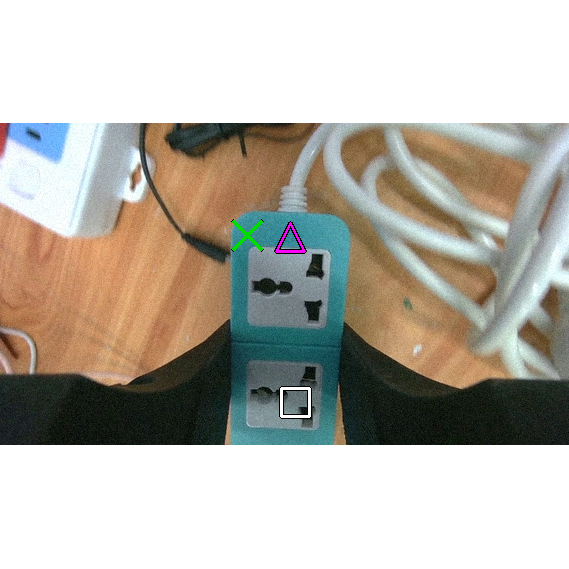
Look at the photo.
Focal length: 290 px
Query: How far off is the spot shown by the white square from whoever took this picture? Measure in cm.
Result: 12.0cm
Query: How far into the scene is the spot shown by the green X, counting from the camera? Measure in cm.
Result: 11.0cm
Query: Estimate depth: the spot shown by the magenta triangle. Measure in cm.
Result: 11.0cm
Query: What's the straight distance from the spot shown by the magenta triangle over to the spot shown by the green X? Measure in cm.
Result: 1.6cm
